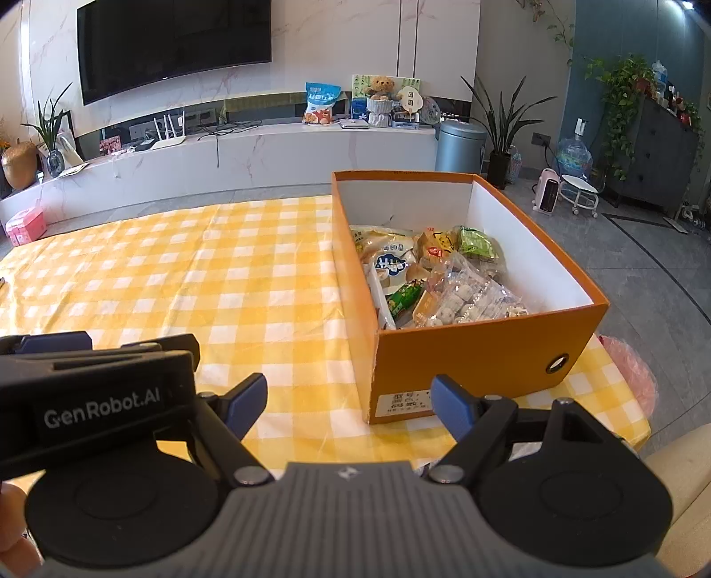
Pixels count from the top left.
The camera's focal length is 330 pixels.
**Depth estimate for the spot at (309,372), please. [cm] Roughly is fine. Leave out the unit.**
31

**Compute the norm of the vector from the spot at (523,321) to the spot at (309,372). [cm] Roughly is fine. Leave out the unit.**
19

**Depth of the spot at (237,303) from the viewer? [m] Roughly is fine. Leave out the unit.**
0.38

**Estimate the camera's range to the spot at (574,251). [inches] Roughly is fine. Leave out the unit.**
50

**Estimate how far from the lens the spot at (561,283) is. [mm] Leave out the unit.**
282

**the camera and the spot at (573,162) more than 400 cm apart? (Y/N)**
N

